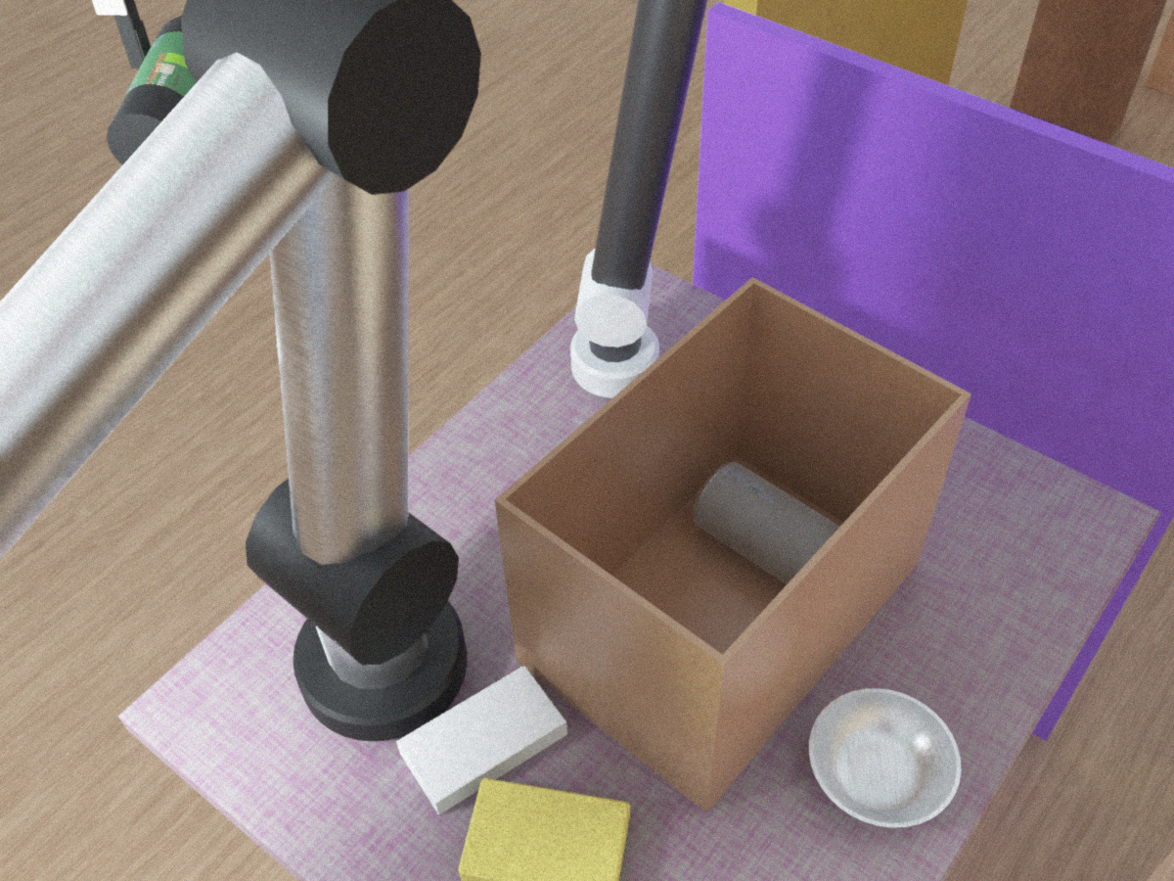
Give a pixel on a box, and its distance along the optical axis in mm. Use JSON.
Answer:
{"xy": [481, 738], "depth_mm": 940}

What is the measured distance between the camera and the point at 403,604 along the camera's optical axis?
34.07 inches

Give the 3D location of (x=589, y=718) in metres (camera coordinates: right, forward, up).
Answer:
(0.002, 0.971, -0.222)

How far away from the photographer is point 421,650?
0.965 meters

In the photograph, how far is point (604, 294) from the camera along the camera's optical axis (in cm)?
110.3

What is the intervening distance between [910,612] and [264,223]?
658 mm

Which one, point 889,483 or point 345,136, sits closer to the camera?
point 345,136

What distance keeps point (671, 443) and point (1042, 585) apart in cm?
34.6

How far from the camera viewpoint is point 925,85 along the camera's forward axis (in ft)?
3.770

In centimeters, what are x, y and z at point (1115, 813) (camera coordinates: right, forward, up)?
(69.6, 159.6, -49.1)

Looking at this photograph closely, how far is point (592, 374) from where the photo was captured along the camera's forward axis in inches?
46.43

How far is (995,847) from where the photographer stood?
5.153 ft

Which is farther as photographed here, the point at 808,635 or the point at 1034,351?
the point at 1034,351

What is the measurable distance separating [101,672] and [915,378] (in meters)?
1.340

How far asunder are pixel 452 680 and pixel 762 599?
0.274 metres

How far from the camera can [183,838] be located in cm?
160.6

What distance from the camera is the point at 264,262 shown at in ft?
7.724

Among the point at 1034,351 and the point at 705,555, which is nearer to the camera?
the point at 705,555
